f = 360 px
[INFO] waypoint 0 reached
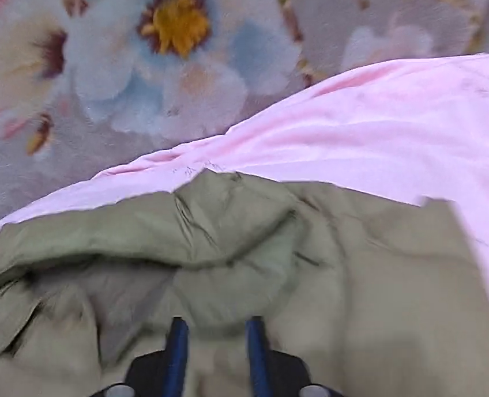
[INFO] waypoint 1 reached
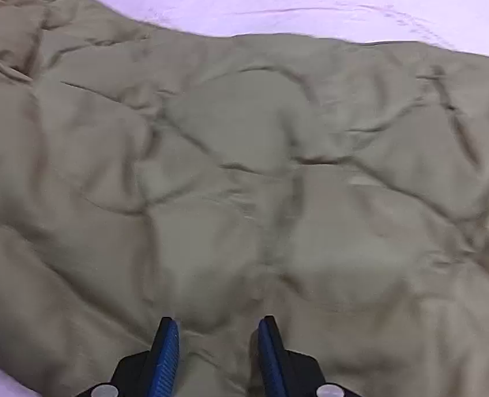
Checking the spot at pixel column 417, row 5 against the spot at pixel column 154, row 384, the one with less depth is the spot at pixel column 154, row 384.
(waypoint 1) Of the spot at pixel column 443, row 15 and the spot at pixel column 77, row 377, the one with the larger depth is the spot at pixel column 443, row 15.
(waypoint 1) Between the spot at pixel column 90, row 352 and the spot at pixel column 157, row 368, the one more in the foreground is the spot at pixel column 157, row 368.
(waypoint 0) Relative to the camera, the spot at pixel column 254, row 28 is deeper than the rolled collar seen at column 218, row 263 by 0.093 m.
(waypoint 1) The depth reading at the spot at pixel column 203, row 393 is 0.106 m.
